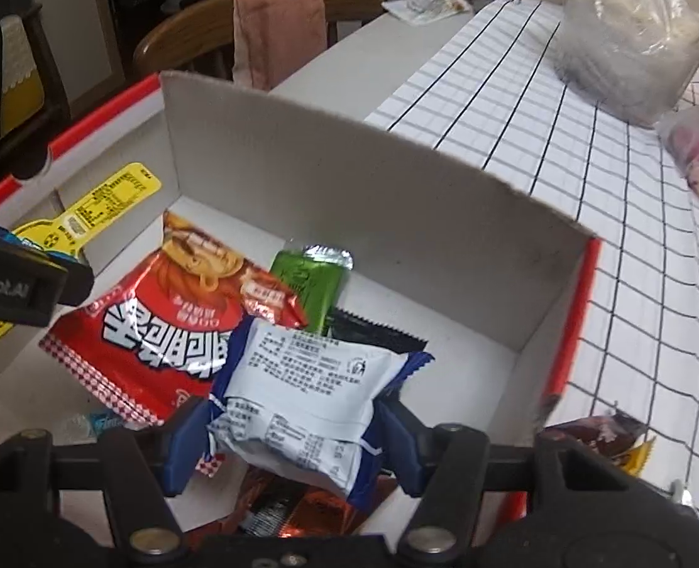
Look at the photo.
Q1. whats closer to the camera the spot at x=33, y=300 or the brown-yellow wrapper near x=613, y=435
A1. the spot at x=33, y=300

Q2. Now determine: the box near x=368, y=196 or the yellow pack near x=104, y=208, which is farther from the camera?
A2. the box

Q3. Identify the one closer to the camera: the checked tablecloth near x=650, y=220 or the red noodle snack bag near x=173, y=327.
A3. the red noodle snack bag

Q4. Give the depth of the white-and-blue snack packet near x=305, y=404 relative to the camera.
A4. about 13.9 cm

